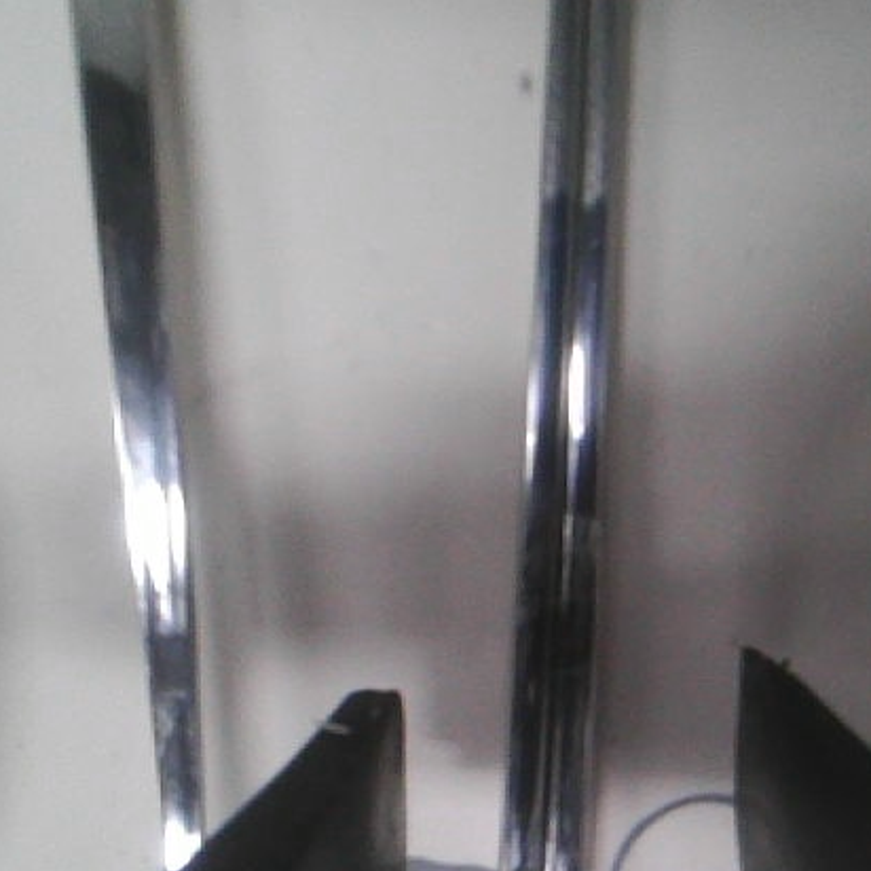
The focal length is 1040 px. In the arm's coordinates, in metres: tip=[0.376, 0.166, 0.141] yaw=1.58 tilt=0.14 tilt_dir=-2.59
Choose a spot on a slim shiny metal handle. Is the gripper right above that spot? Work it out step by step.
Slim shiny metal handle: at (100, 70)
Where the gripper would land: (592, 685)
Error right in the image ≈ -0.053 m
Error up in the image ≈ 0.076 m
Image right, in the arm's axes = (cos(yaw), sin(yaw)) = (cos(1.58), sin(1.58)) = (-0.009, 1.000)
Image up, in the arm's axes = (-sin(yaw), cos(yaw)) = (-1.000, -0.009)
Move = error right × image right + error up × image up = -0.053 × (-0.009, 1.000) + 0.076 × (-1.000, -0.009) = (-0.076, -0.054) m
Goal = tip + move = (0.376, 0.166) + (-0.076, -0.054) = (0.300, 0.112) m
Distance to move = √((-0.076)² + (-0.054)²) = 0.093 m
Lined up (within 0.02 m)? 0.093 ≥ 0.02, so no
